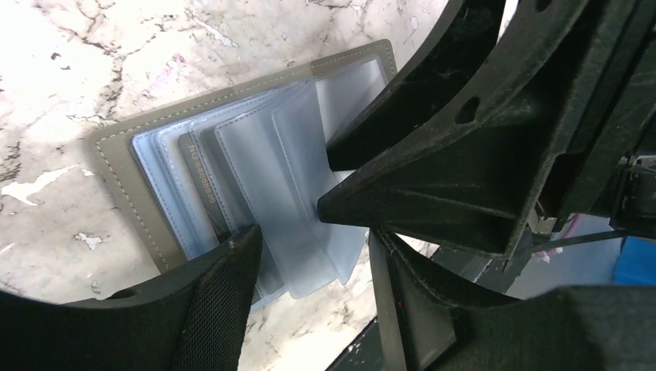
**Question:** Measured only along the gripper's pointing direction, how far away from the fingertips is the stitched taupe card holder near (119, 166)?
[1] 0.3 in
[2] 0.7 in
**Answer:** [1]

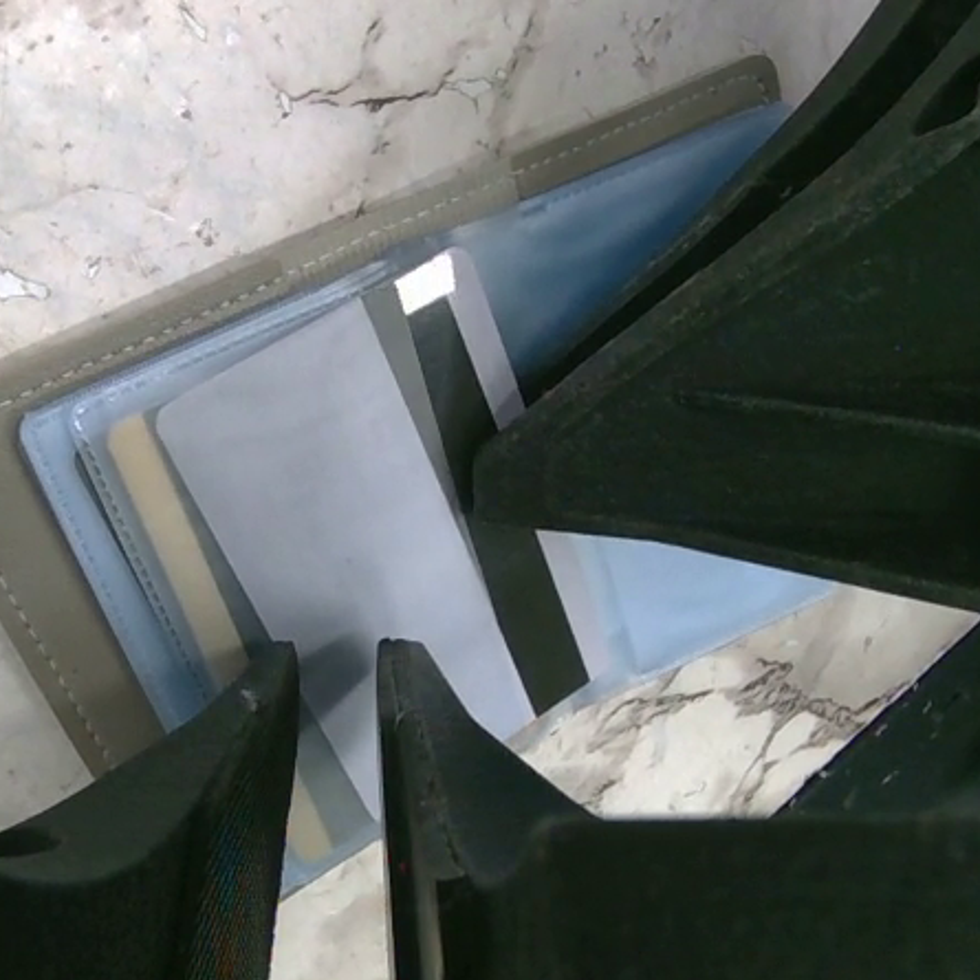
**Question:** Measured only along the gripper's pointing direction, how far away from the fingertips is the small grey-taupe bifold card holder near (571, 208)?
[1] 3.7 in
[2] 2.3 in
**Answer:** [2]

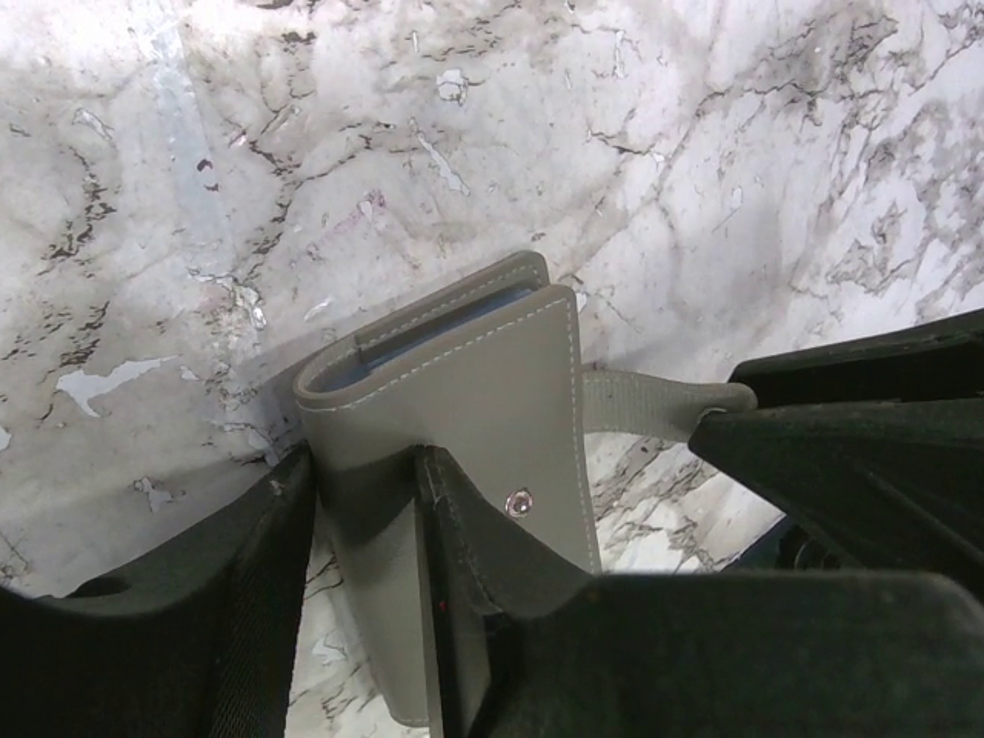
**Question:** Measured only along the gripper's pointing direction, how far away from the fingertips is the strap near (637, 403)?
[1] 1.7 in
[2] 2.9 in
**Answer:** [1]

